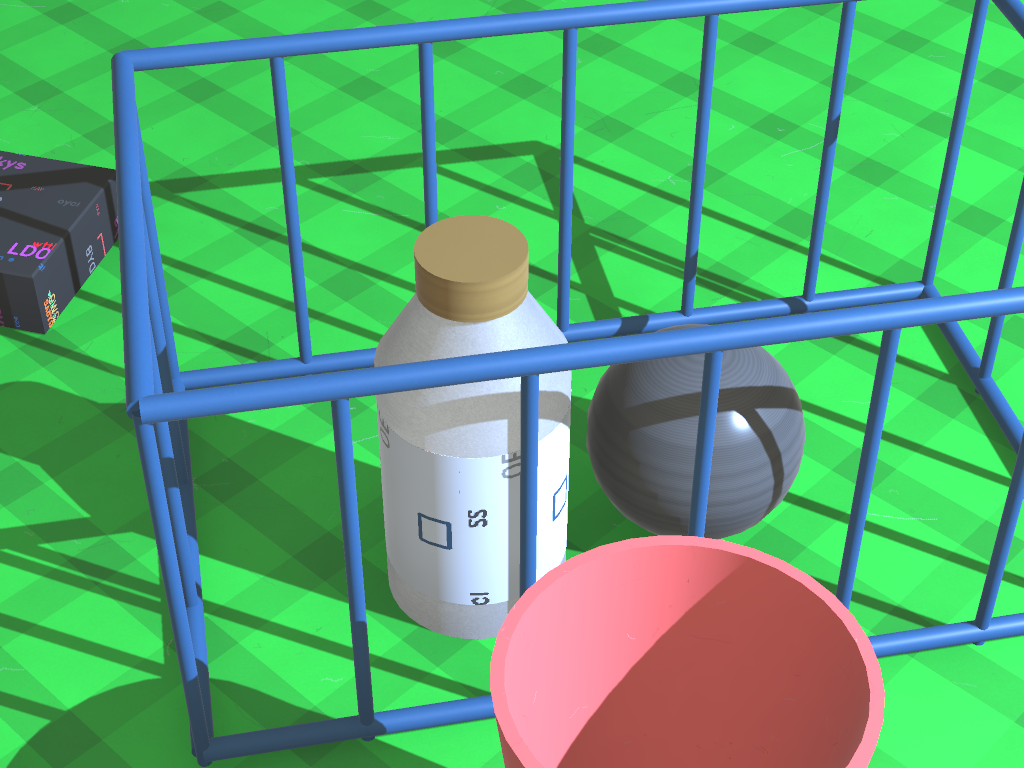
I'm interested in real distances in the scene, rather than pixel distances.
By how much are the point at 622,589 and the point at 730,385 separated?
0.402 ft

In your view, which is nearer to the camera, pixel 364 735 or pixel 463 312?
pixel 463 312

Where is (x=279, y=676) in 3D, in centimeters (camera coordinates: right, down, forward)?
(-6.7, 8.5, 50.5)

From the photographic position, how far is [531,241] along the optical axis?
0.67 metres

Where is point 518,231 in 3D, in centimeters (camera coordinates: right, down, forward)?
(0.2, -4.0, 46.2)

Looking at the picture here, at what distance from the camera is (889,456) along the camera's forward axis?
0.58 meters

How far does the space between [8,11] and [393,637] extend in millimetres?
427

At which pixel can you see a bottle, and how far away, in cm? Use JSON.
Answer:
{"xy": [468, 434], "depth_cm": 46.2}

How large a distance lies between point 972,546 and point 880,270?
5.64 inches

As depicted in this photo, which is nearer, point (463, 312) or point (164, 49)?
point (463, 312)

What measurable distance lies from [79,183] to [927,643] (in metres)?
0.35

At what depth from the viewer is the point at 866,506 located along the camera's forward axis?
465 mm

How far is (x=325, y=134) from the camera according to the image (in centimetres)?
72.4

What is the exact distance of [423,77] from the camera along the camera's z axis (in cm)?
53.8

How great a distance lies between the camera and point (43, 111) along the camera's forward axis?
73.8 cm

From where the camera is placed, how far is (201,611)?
0.52 meters

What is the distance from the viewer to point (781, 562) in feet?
1.28

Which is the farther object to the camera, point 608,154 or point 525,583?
point 608,154
